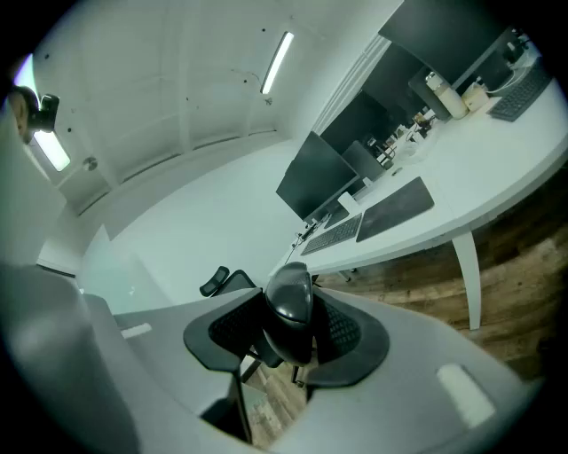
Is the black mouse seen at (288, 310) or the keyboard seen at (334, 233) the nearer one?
black mouse
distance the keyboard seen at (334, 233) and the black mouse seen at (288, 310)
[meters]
0.6
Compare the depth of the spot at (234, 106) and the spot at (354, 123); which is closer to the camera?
spot at (354, 123)
